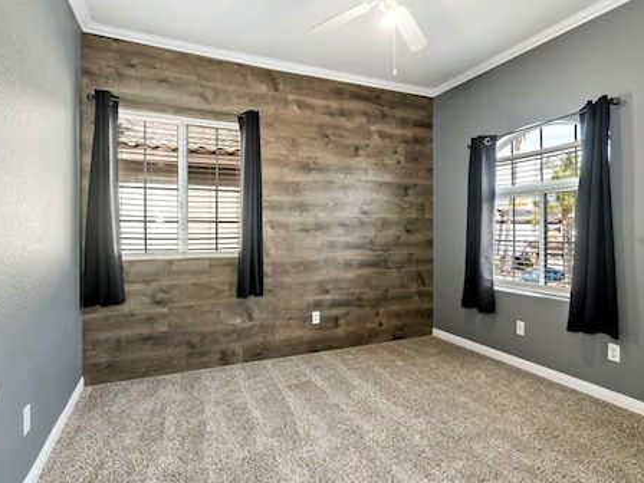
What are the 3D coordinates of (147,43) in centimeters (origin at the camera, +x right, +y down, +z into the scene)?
(-144, -164, 307)

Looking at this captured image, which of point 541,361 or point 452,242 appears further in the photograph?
point 452,242

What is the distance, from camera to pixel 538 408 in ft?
8.53

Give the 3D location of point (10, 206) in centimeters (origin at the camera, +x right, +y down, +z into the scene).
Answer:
(-128, -15, 156)

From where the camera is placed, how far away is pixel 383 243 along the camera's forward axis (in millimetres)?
4083

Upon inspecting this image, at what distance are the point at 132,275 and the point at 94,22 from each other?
6.53ft

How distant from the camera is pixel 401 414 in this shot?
2.53 m

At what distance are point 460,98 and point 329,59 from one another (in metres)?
1.47

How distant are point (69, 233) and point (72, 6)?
1572 mm

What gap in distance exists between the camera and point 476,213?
363cm

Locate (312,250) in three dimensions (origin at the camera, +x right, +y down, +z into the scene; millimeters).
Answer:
(-90, 86, 3735)

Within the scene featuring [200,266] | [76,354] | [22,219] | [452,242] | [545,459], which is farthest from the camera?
[452,242]

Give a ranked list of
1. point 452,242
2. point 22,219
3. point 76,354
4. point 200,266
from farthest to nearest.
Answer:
1. point 452,242
2. point 200,266
3. point 76,354
4. point 22,219

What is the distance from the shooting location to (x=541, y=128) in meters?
3.18

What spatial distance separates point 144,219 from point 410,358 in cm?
269

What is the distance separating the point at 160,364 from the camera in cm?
321

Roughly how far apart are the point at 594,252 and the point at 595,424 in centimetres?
111

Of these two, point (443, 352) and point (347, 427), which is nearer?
point (347, 427)

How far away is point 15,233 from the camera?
5.27ft

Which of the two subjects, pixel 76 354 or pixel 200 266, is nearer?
pixel 76 354

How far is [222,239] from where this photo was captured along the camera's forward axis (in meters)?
3.41

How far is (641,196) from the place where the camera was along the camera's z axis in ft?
8.10

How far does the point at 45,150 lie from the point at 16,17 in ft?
2.11
